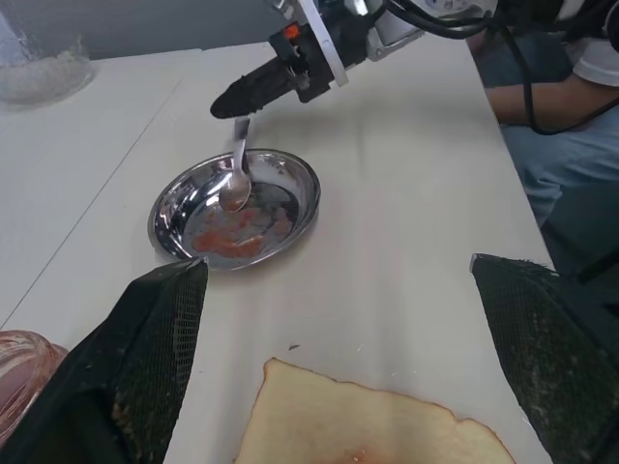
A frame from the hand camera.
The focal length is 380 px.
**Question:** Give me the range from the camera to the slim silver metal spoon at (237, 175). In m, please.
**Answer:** 0.346

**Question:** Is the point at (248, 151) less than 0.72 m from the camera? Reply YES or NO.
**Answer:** YES

